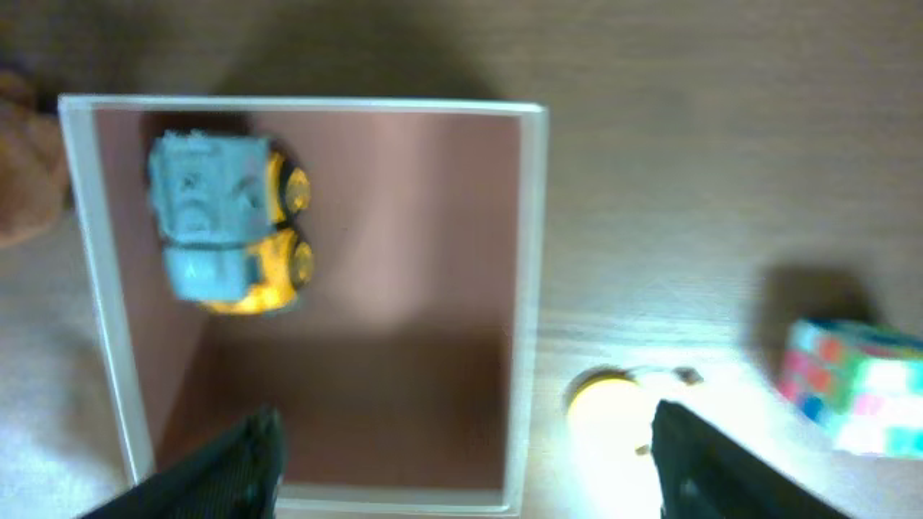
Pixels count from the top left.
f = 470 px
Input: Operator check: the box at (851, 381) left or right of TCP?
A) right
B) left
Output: A
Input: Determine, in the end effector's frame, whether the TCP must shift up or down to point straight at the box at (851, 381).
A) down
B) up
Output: A
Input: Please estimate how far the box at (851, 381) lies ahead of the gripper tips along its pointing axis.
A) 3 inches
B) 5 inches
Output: B
